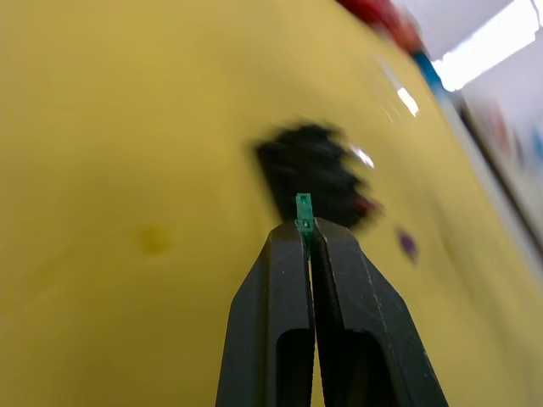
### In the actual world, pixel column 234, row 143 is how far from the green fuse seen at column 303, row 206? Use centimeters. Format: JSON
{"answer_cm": 9.3}

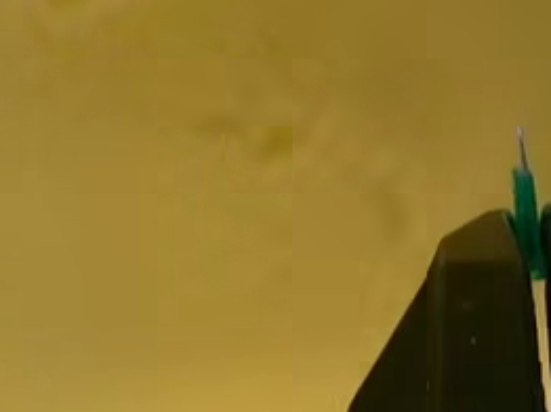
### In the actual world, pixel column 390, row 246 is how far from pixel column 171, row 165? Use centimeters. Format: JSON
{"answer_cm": 3.4}

